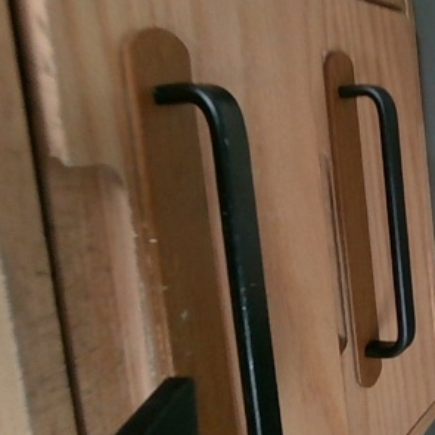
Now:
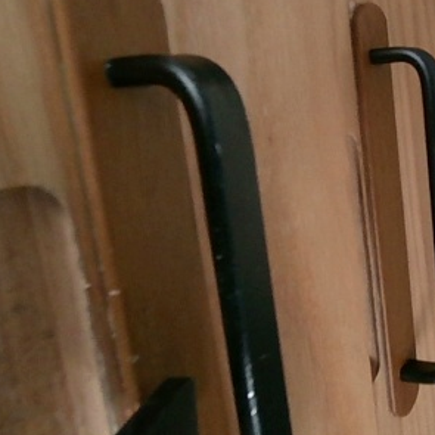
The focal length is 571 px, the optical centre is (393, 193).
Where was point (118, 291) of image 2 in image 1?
[156, 240]
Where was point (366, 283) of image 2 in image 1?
[335, 272]
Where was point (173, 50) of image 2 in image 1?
[194, 81]
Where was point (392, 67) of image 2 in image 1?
[357, 101]
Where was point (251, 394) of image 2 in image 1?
[244, 309]
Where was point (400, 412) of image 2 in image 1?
[364, 383]
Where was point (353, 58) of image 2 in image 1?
[325, 93]
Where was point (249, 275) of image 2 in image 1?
[245, 227]
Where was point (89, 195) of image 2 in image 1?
[139, 174]
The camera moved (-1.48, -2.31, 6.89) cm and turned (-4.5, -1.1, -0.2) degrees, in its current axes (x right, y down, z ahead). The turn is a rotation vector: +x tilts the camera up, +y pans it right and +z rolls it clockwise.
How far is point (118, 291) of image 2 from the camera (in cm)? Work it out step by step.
Match in image 1: (156, 240)
Lens distortion: small
Without the rotation = (156, 240) rotated by (4.5, 1.1, 0.2) degrees = (169, 194)
Parallax in y = 194 - 291 = -97 px
Pixels from centre = 194 - 193 = 1 px
Depth = (focal length × move down - pixels from centre × move ahead) / parallax = (571 × (-2.31) - 1 × 6.89) / (-97) = (-1319.01 - 6.89) / (-97) = -1325.9 / (-97) = 13.7 cm
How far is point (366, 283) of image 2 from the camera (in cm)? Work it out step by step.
Match in image 1: (335, 272)
Lens distortion: small
Without the rotation = (335, 272) rotated by (4.5, 1.1, 0.2) degrees = (346, 226)
Parallax in y = 226 - 283 = -57 px
Pixels from centre = 226 - 193 = 33 px
Depth = (focal length × move down - pixels from centre × move ahead) / parallax = (571 × (-2.31) - 33 × 6.89) / (-57) = (-1319.01 - 227.37) / (-57) = -1546.38 / (-57) = 27.1 cm
